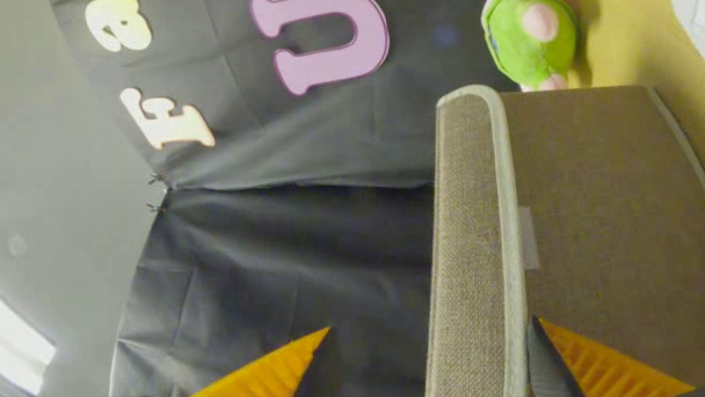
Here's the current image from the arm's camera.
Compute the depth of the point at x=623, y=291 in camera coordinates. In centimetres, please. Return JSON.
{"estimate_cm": 14.4}

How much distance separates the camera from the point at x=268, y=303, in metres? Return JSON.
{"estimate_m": 1.042}

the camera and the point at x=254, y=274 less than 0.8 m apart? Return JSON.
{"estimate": false}

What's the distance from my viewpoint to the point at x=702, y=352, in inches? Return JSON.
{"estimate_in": 4.3}

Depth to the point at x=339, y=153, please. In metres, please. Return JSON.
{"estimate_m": 1.172}

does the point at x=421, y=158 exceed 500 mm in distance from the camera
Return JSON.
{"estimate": true}

